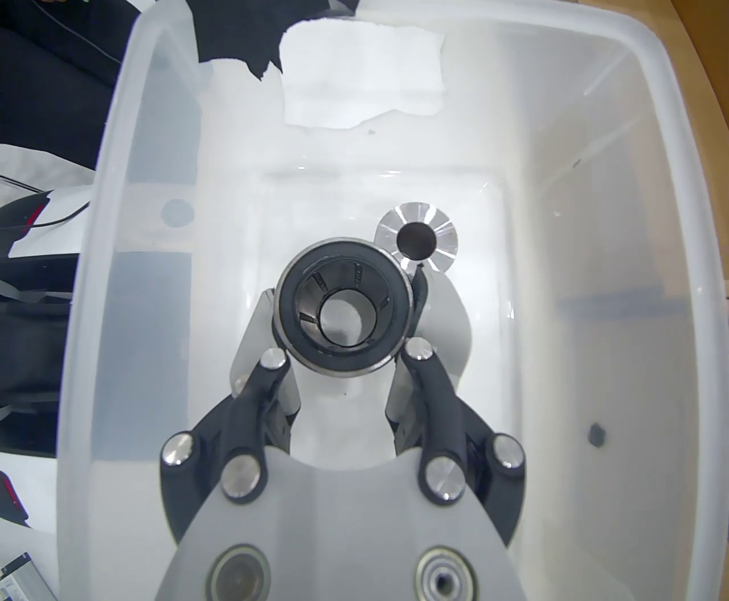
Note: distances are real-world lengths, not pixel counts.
### How far apart, point to point, are pixel (604,564) and pixel (230,120)?
0.268 meters

### What distance separates pixel (641,125) from the camera?
0.091 meters

### Camera distance of pixel (257,440)?
0.064 meters

### Estimate the true distance between pixel (644,366) and pixel (485,35).
0.136 meters

